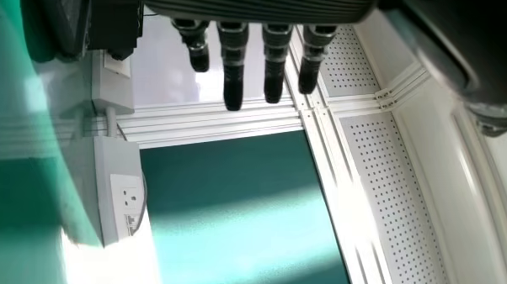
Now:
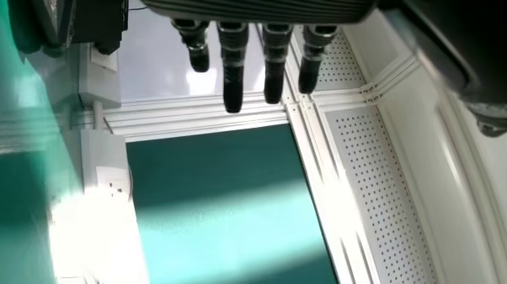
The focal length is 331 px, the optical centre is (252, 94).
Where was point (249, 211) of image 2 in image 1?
[264, 219]
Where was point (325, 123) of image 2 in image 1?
[340, 129]
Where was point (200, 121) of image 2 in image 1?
[214, 128]
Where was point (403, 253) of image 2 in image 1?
[417, 260]
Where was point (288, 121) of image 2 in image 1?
[303, 127]
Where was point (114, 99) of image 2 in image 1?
[127, 105]
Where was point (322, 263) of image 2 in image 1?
[336, 270]
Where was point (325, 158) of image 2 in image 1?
[340, 165]
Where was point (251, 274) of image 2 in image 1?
[265, 282]
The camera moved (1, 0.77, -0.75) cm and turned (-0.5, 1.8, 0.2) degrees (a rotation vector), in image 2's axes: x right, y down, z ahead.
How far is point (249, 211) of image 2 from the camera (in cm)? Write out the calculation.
In image 1: (264, 219)
Lens distortion: too large to triangulate
Estimated depth ≈ 66.1 cm
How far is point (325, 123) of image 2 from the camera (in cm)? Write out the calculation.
In image 1: (340, 129)
Lens distortion: small
Without the rotation = (340, 129) rotated by (0.5, -1.8, -0.2) degrees = (329, 126)
Disparity in x = 329 − 325 = 4 px, too small to triangulate
Estimated depth ≈ 83.1 cm
